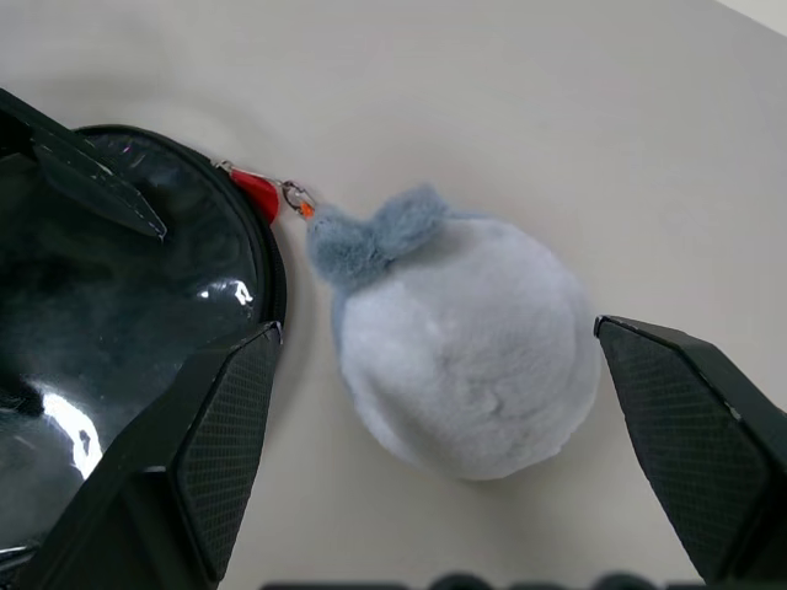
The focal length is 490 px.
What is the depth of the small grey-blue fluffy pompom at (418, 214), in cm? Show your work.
Actual span ≈ 2.1 cm
Edges: (376, 236), (444, 202)
Apparent span = √((444 − 376)² + (236 − 202)²) = 76 px
Depth = focal length × actual span ÷ apparent span = 490 × 2.1 ÷ 76 = 13.5 cm
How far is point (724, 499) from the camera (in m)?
0.066
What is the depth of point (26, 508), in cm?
16.4
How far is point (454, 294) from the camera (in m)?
0.128
